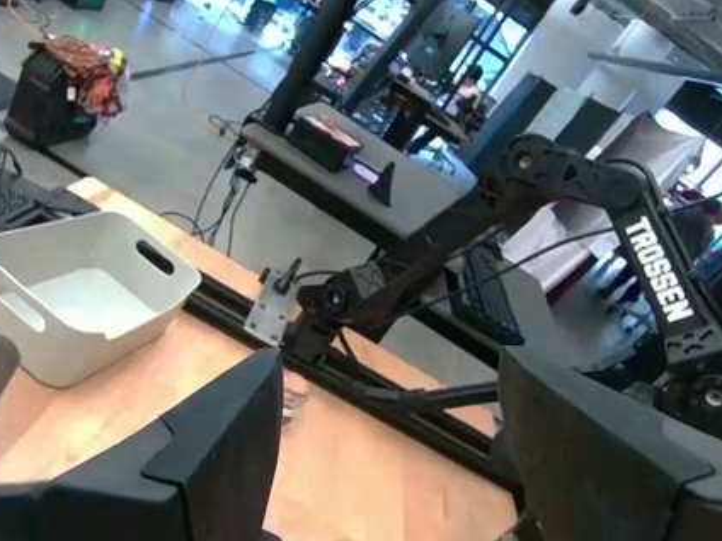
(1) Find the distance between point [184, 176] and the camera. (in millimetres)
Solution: 2965 mm
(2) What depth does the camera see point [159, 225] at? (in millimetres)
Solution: 808 mm
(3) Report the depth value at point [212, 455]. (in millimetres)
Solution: 65 mm
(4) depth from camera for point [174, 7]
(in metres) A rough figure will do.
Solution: 5.19 m
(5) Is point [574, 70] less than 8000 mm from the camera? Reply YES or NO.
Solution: YES
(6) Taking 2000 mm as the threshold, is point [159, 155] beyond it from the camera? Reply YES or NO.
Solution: YES
